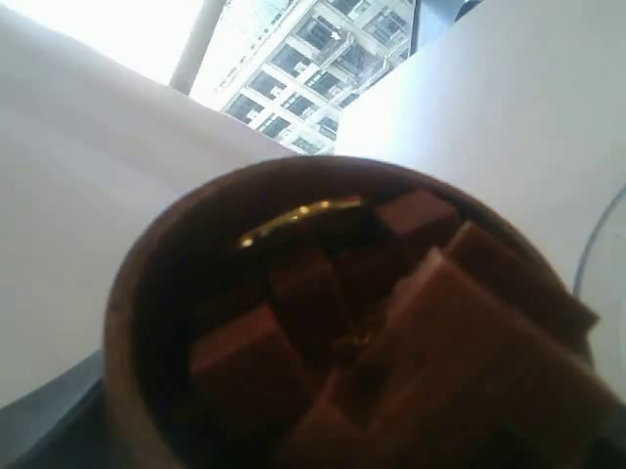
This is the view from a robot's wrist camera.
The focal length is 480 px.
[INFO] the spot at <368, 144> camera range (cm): 55
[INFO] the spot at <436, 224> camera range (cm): 9
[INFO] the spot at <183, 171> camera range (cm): 52
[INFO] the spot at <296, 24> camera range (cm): 268
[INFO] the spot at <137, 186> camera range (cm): 49
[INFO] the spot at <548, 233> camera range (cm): 31
